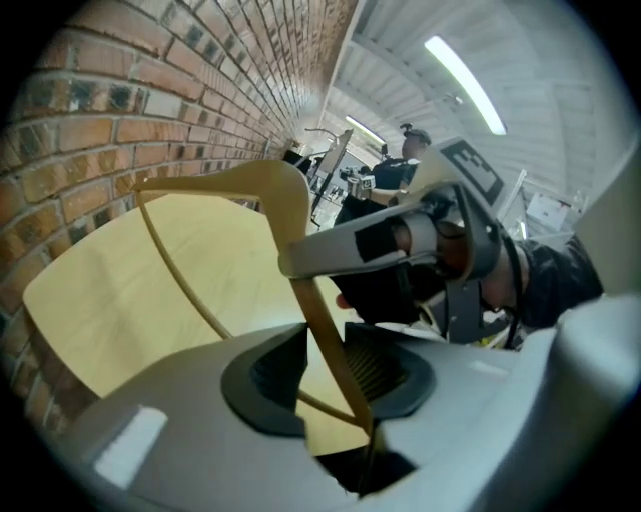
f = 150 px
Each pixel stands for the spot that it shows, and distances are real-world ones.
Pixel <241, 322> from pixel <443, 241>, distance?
Approx. 266 millimetres
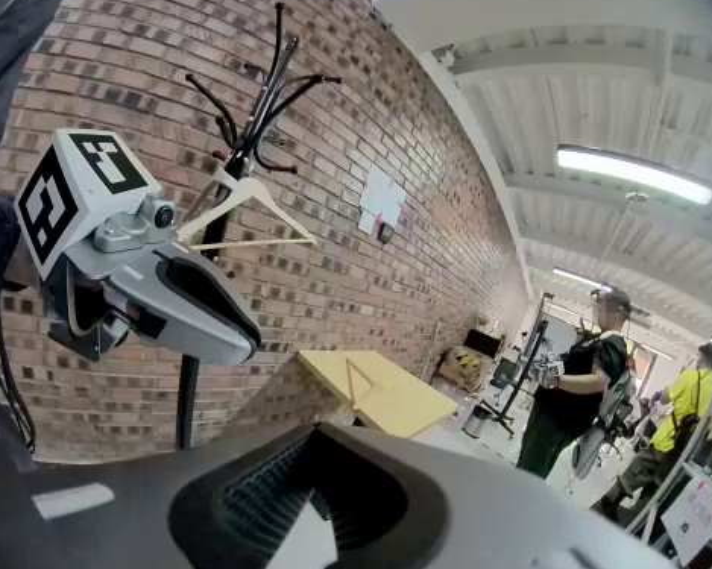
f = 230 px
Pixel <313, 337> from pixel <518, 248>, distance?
Approx. 3894 millimetres
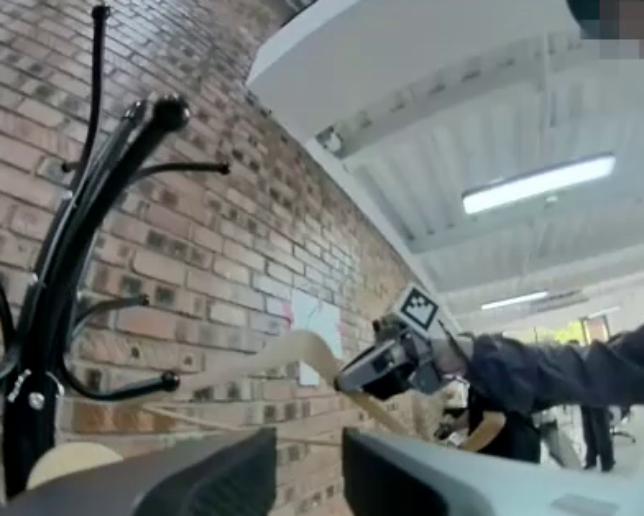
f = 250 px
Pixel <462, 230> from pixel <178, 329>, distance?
Approx. 2792 millimetres
